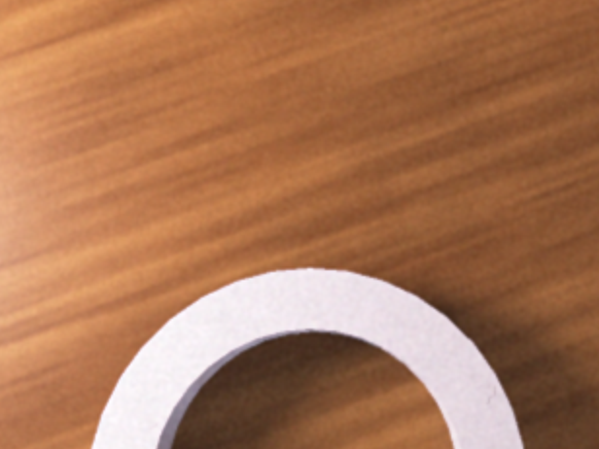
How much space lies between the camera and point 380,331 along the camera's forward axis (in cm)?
27.5

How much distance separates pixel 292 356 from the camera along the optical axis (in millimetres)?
299

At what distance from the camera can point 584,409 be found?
0.961ft

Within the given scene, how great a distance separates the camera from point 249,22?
0.311m

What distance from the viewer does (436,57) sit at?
0.307 metres

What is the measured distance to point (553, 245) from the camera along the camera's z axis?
0.299 metres

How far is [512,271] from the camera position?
0.979 feet
